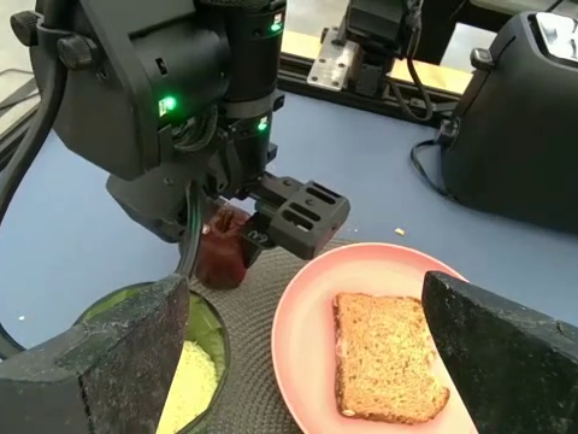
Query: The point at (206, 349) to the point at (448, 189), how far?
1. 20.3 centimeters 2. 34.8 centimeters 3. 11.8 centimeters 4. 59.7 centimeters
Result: 2. 34.8 centimeters
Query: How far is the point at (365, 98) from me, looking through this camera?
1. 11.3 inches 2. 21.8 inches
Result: 2. 21.8 inches
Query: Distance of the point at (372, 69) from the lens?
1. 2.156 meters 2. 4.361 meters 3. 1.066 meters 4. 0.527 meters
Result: 4. 0.527 meters
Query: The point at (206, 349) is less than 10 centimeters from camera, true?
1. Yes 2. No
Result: 2. No
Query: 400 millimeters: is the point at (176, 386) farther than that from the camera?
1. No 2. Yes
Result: 1. No
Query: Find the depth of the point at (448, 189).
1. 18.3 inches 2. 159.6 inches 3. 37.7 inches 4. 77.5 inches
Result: 1. 18.3 inches
